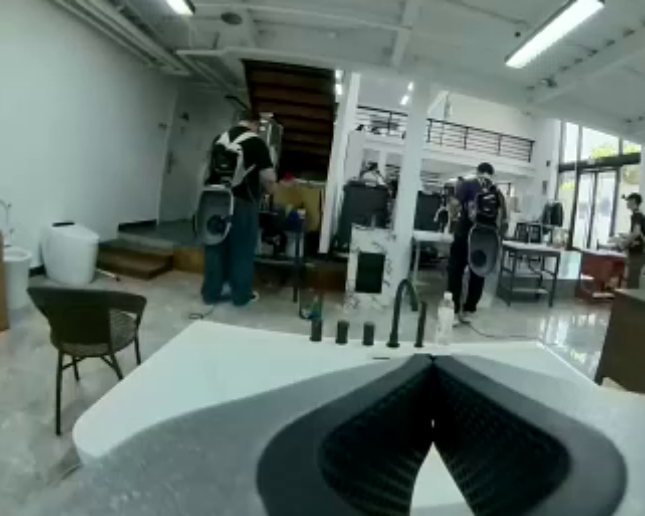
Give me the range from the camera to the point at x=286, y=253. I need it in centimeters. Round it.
Approximately 372 centimeters
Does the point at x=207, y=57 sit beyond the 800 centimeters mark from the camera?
No
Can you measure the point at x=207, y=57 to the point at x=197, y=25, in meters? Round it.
Approximately 0.79 meters
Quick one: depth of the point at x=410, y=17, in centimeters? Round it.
Approximately 198 centimeters
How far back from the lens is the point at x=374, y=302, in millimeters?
Approximately 3111 millimeters
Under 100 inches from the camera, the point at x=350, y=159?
No
